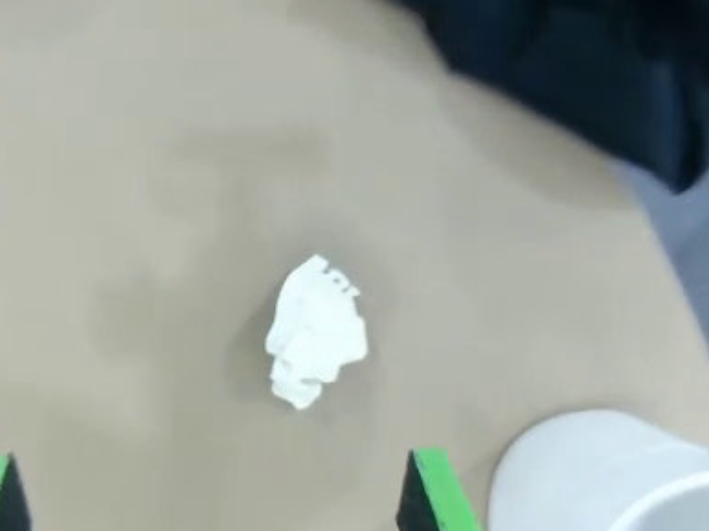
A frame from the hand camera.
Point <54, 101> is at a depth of 36.0 centimetres.
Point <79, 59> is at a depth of 36.2 centimetres.
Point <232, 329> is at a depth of 38.5 centimetres.
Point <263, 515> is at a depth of 39.3 centimetres.
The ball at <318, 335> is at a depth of 38.1 centimetres.
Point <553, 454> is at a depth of 37.8 centimetres.
